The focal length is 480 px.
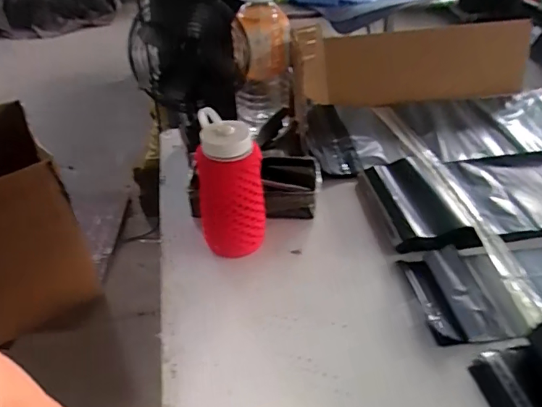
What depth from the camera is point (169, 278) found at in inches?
28.20

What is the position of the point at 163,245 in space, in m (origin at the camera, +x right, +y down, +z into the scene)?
(-0.173, 0.067, 0.770)

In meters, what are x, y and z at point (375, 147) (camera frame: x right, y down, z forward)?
(0.210, -0.113, 0.966)

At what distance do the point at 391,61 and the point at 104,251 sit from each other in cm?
157.3

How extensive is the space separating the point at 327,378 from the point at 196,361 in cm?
16.8

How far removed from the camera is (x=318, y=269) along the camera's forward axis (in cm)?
74.2

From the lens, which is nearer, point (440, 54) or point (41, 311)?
point (440, 54)

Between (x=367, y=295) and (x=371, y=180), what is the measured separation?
10.19 inches

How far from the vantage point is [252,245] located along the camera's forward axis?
29.75 inches

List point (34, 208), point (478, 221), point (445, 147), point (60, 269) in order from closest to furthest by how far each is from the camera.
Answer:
point (478, 221)
point (445, 147)
point (34, 208)
point (60, 269)

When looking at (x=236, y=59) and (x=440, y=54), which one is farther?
(x=440, y=54)

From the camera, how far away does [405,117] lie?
102.7cm

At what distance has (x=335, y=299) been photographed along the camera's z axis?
0.691m

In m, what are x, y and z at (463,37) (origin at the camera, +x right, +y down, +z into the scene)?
(0.408, -0.352, 1.015)

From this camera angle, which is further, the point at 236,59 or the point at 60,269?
the point at 60,269

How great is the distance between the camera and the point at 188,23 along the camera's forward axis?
76.8 cm

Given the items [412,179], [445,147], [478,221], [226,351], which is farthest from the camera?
[445,147]

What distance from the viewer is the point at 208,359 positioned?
0.619 m

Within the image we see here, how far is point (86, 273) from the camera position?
5.751 ft

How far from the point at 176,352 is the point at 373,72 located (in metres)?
0.714

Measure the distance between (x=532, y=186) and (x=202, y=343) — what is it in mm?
656

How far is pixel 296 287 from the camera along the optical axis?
71.9 cm

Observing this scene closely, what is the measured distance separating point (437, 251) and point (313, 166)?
25.7 centimetres
